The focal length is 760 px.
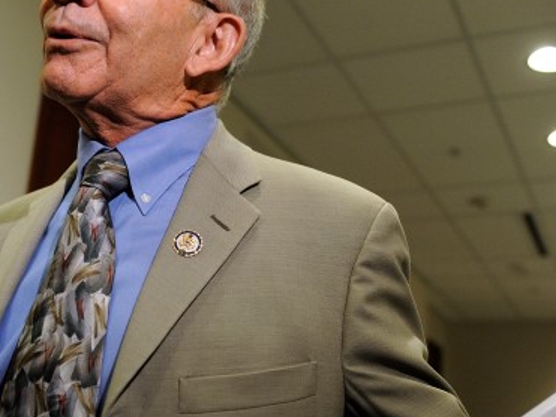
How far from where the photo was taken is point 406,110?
4.32 meters

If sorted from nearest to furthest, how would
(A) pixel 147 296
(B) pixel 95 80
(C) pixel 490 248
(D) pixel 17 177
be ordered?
(A) pixel 147 296 → (B) pixel 95 80 → (D) pixel 17 177 → (C) pixel 490 248

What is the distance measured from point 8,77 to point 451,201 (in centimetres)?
375

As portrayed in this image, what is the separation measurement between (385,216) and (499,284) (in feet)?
23.8

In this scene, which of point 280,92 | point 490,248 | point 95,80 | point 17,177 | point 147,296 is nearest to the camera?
point 147,296

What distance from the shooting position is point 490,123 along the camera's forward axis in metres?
4.42

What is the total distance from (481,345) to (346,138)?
19.6 feet

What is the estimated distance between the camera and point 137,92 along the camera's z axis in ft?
3.92

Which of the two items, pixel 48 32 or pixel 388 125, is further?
pixel 388 125

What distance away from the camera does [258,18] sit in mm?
1412

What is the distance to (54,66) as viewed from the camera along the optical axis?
1.18 m

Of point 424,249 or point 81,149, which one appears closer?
point 81,149

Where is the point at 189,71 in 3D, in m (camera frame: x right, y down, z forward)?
(-0.15, -0.22, 1.26)

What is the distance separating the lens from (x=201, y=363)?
0.93m

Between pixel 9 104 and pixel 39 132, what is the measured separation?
18 centimetres

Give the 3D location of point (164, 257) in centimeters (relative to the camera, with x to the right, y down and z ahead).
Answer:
(-15, 6, 100)

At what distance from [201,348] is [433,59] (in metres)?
3.10

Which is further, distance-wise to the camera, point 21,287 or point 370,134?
point 370,134

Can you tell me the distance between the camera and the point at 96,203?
3.58ft

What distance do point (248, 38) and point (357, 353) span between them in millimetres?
631

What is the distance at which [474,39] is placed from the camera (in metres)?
3.60

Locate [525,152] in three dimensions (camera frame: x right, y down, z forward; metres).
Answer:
(1.49, -0.33, 4.74)

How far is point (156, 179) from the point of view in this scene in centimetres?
113
